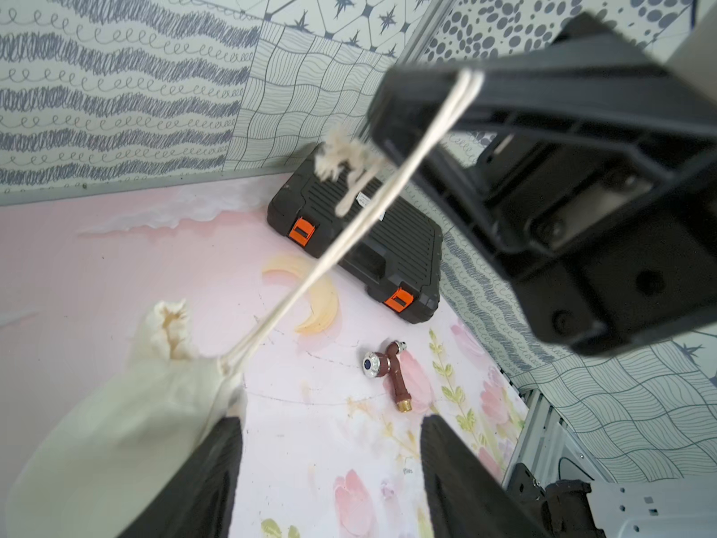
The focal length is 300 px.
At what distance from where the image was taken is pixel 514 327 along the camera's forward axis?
0.761 m

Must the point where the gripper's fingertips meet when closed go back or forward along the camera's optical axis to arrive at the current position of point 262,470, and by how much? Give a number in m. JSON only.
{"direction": "forward", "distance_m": 0.267}

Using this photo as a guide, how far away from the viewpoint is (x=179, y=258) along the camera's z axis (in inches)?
17.37

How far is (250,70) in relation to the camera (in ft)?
1.545

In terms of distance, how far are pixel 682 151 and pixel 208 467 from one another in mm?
138

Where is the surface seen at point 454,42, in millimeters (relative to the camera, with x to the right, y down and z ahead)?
(203, -457, 662)

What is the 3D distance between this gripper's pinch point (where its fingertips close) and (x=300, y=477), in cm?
35.6

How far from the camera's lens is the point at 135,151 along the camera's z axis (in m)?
0.445

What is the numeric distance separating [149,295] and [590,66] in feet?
1.547

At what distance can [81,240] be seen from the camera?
37.8 cm

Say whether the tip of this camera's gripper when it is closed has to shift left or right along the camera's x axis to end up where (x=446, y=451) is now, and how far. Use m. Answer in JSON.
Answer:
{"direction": "right", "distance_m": 0.032}

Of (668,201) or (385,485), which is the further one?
(385,485)

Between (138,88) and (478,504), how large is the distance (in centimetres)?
53.2

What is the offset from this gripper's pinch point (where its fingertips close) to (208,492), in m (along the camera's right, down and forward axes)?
(-0.028, 0.003, -0.023)

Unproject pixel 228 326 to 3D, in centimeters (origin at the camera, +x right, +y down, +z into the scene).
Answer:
(-19.3, 7.8, 43.0)

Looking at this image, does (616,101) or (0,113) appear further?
(0,113)

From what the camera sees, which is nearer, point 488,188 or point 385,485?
point 488,188

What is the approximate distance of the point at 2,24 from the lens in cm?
25.8

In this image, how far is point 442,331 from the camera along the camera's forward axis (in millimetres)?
688

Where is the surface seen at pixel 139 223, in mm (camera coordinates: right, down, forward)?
(-339, -66, 434)

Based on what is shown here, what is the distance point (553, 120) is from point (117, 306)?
18.31 inches

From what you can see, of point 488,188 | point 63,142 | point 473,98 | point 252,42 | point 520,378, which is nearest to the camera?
point 473,98

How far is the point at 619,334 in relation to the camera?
10.3 centimetres

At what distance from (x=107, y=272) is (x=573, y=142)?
0.491 metres

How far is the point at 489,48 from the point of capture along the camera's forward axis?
63.0cm

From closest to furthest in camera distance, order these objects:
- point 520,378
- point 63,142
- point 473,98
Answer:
point 473,98 → point 63,142 → point 520,378

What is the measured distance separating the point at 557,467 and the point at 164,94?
0.944 metres
